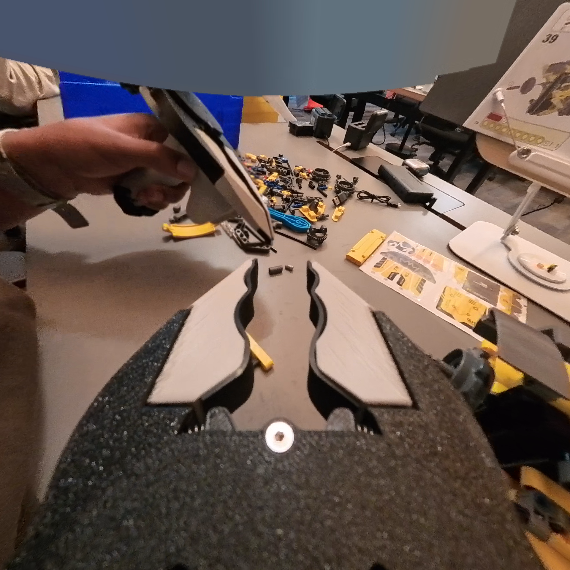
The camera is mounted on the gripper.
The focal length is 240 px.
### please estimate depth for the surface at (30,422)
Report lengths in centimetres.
The surface at (30,422) is at a depth of 15.9 cm.

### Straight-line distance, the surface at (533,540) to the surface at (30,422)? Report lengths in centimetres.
The 3D distance between the surface at (533,540) and the surface at (30,422) comes to 27.8 cm.

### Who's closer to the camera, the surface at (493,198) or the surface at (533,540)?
From the camera's viewpoint, the closer of the surface at (493,198) and the surface at (533,540) is the surface at (533,540).

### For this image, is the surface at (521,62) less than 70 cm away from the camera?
Yes.

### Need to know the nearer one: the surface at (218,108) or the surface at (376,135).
Of the surface at (218,108) and the surface at (376,135), nearest the camera position is the surface at (218,108).

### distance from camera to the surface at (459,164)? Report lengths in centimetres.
The depth at the surface at (459,164) is 167.7 cm.

